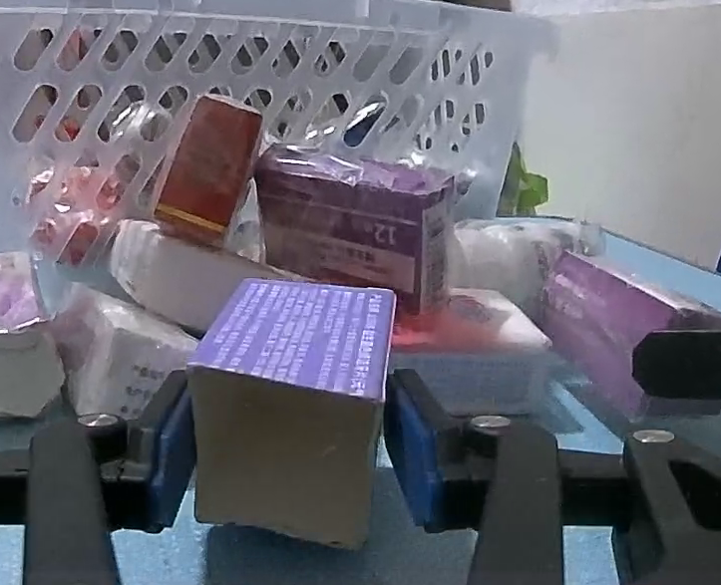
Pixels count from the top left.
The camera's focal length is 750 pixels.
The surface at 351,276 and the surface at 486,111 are 13.1 cm apart.
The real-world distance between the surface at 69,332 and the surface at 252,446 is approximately 8.3 cm.
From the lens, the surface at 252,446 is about 13.8 cm away.
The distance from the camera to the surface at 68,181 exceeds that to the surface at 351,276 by 3.7 cm.
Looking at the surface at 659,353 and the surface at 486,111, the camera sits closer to the surface at 659,353.
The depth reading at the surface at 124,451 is 11.2 cm.
